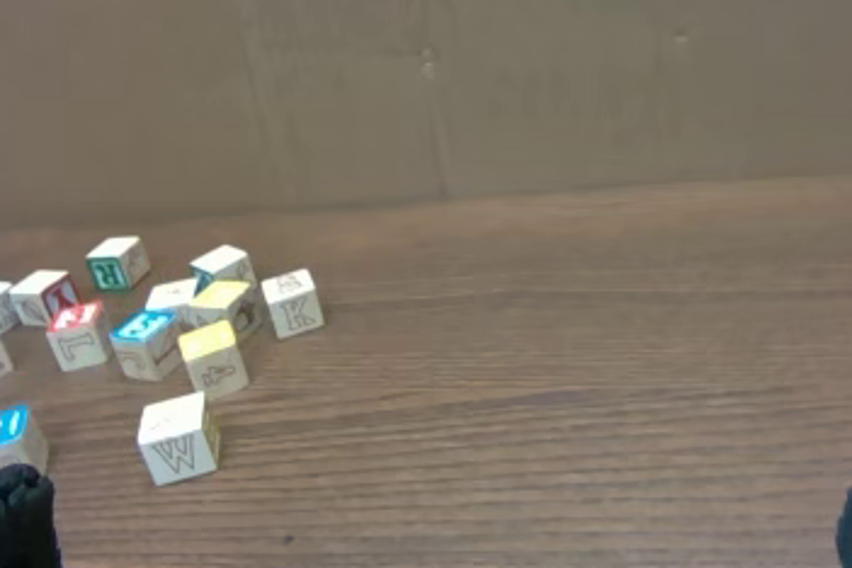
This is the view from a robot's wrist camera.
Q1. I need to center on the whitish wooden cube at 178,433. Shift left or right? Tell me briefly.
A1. Left!

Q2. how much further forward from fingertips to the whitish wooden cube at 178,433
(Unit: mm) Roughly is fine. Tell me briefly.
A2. 231 mm more.

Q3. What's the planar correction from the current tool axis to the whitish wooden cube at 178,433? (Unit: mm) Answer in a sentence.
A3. It's 141 mm to the left and 179 mm down.

